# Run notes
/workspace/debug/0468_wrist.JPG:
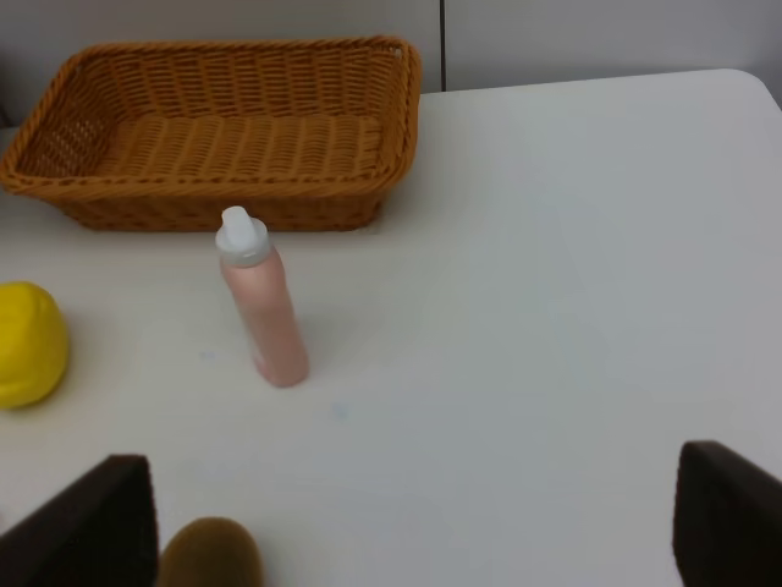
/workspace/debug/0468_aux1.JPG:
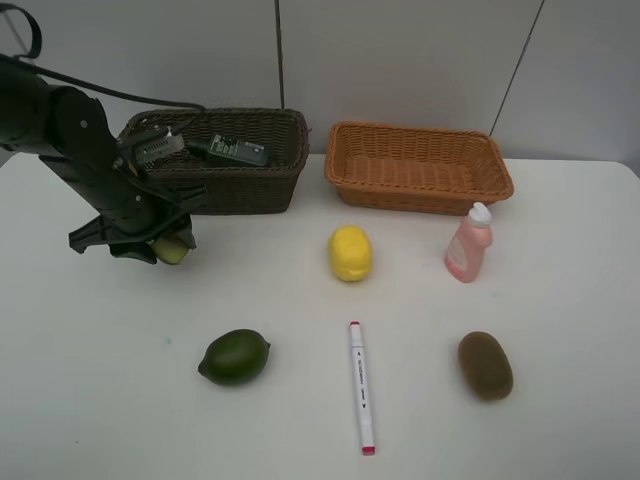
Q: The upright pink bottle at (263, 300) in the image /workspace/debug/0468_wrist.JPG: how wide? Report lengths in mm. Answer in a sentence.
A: From the image, the width of the upright pink bottle at (263, 300) in the image /workspace/debug/0468_wrist.JPG is estimated at 29 mm.
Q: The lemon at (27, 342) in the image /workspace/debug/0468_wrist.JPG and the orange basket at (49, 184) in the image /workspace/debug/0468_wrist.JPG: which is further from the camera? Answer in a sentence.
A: Measured from the camera, the farther of the lemon at (27, 342) in the image /workspace/debug/0468_wrist.JPG and the orange basket at (49, 184) in the image /workspace/debug/0468_wrist.JPG is the orange basket.
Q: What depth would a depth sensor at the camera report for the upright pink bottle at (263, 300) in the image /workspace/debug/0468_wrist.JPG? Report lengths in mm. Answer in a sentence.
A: The upright pink bottle at (263, 300) in the image /workspace/debug/0468_wrist.JPG lies at roughly 403 mm from the camera.
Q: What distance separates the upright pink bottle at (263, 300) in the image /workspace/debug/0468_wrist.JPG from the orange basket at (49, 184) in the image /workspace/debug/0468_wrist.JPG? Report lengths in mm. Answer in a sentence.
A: Going straight from the upright pink bottle at (263, 300) in the image /workspace/debug/0468_wrist.JPG to the orange basket at (49, 184) in the image /workspace/debug/0468_wrist.JPG covers 227 mm.
